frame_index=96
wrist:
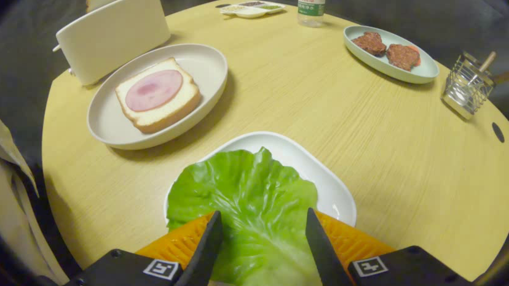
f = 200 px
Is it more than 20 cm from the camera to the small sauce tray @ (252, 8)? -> Yes
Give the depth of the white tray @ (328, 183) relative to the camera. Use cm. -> 16.3
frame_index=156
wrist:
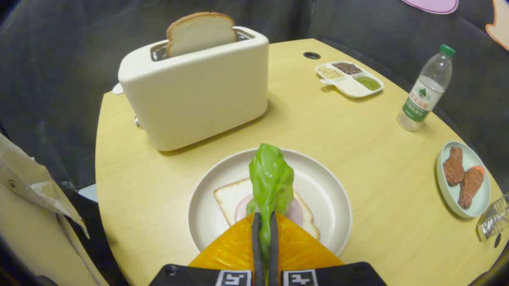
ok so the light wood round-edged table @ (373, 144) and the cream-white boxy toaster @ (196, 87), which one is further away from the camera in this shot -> light wood round-edged table
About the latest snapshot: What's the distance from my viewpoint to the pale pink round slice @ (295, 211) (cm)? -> 22.9
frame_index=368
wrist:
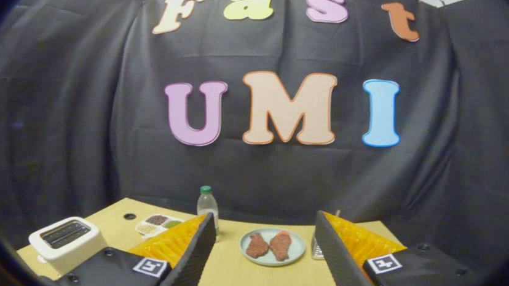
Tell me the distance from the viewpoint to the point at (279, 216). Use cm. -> 80.1
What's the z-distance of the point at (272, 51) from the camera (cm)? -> 70.3
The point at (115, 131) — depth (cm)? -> 84.2
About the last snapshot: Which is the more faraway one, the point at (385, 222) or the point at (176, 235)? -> point at (385, 222)
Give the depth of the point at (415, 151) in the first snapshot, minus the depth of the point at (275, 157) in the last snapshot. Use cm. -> -57.9
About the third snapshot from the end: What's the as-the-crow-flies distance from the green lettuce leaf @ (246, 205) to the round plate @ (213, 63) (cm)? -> 22.5
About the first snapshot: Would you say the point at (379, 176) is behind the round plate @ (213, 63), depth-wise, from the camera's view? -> No
